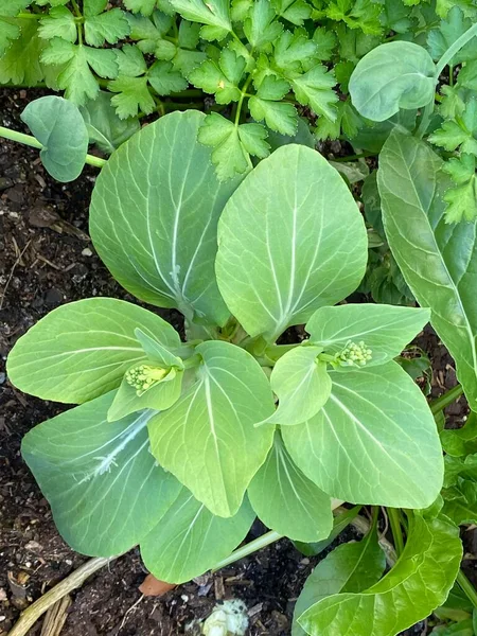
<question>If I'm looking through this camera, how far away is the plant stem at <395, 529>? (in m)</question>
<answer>0.783 meters</answer>
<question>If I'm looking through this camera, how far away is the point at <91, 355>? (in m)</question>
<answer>0.620 meters</answer>
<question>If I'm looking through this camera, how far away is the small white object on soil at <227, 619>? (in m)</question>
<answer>0.793 meters</answer>
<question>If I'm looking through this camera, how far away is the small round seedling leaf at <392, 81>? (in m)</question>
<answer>0.589 meters</answer>
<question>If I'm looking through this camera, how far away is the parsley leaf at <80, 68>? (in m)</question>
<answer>0.614 meters</answer>
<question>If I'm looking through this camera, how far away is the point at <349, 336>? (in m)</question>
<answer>0.603 meters</answer>
